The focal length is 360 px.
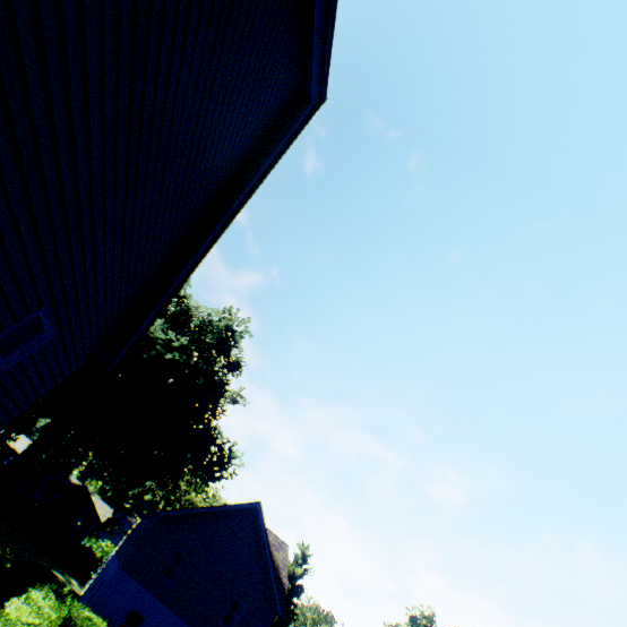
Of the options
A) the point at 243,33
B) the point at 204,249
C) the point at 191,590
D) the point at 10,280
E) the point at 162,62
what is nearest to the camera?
the point at 162,62

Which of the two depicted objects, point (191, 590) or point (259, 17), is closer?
point (259, 17)

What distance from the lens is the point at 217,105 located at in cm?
477

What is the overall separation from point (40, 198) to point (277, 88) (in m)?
4.06

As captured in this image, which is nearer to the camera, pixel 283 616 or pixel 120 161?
pixel 120 161

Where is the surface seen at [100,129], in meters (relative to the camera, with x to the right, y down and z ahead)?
(-2.07, -1.79, 3.43)

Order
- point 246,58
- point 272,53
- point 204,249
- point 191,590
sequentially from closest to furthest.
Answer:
1. point 246,58
2. point 272,53
3. point 204,249
4. point 191,590

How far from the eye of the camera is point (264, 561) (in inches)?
1006

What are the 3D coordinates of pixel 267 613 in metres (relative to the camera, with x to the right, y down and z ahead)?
(-3.10, 19.88, 24.31)

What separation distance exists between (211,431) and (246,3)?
4549 centimetres

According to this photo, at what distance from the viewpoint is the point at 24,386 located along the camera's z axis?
19.6 feet

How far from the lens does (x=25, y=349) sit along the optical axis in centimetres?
525

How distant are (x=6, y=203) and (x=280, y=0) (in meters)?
3.80

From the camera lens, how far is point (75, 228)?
4164mm

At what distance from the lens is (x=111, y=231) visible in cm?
482

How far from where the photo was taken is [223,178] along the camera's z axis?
21.6 feet

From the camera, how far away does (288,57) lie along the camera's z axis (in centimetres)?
538

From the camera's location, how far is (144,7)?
2.91 meters

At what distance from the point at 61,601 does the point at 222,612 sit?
13130mm

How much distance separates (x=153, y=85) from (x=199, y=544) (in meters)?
27.9

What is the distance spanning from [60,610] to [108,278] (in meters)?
14.4

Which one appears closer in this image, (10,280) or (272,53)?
(10,280)

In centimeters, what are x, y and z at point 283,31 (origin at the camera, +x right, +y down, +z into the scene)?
(-41, -380, 479)
